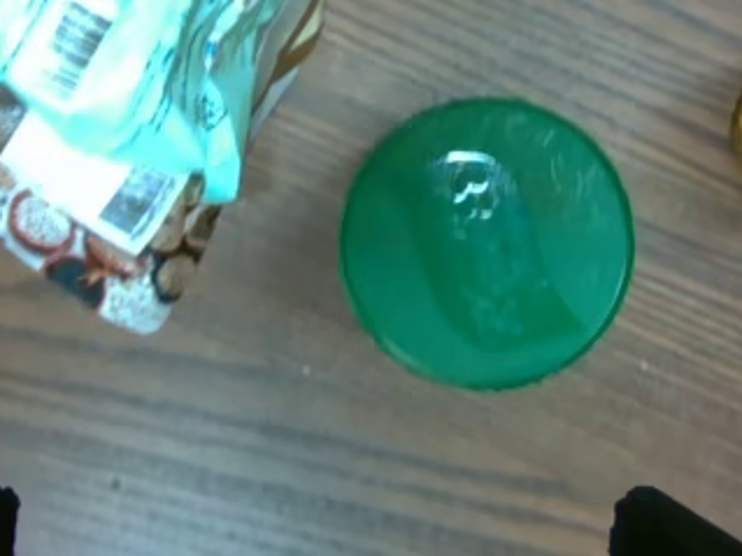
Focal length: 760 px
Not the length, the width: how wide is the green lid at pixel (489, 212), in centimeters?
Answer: about 6.2 centimeters
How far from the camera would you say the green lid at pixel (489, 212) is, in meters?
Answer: about 0.163 meters
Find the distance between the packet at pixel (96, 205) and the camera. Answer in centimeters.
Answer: about 22.4 centimeters
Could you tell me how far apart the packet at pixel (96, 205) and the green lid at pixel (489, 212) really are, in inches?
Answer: about 4.7 inches
